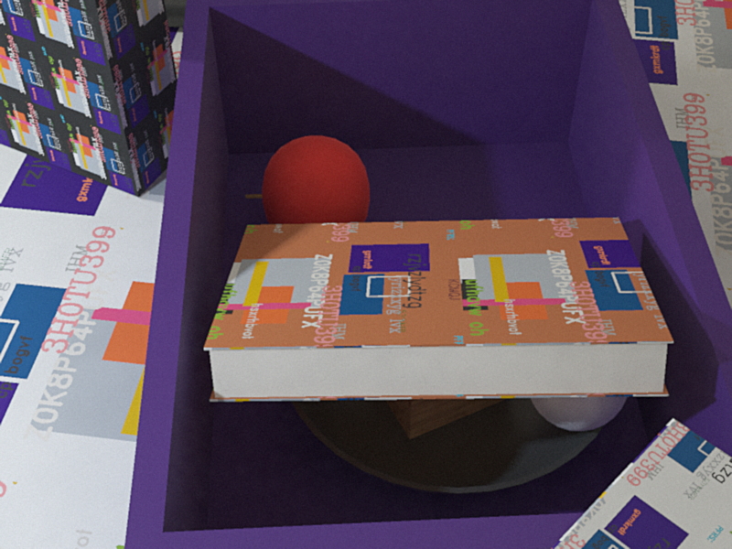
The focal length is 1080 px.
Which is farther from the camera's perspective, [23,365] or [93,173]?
[93,173]

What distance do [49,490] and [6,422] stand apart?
0.176ft

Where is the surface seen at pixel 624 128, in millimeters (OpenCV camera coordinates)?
(143, -81, 598)

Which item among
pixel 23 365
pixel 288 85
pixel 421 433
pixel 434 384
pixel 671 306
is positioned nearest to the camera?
pixel 434 384

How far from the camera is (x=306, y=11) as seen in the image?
0.655 metres

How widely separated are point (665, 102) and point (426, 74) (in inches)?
7.60

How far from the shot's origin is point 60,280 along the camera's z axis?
66.2 cm

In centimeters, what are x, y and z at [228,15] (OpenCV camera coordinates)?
(-8.3, -15.7, 65.4)

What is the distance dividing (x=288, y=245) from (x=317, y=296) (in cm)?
6.2

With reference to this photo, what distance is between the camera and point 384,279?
51.0 centimetres

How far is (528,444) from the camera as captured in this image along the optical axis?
0.565m

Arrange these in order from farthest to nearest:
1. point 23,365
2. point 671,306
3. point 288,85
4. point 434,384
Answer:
point 288,85 > point 23,365 > point 671,306 > point 434,384

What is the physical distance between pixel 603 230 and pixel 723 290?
0.079 m

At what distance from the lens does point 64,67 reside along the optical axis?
654 mm

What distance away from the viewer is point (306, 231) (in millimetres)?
567

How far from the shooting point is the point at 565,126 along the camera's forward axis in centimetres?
73.1

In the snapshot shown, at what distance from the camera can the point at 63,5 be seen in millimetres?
615

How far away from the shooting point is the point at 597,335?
0.454 m

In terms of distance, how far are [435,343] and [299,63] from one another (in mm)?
290

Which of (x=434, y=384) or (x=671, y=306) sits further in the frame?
(x=671, y=306)

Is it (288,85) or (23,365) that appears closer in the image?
(23,365)

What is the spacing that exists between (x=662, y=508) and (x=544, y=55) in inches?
17.23

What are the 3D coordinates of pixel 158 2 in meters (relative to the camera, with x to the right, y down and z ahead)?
(-0.125, -0.165, 0.655)
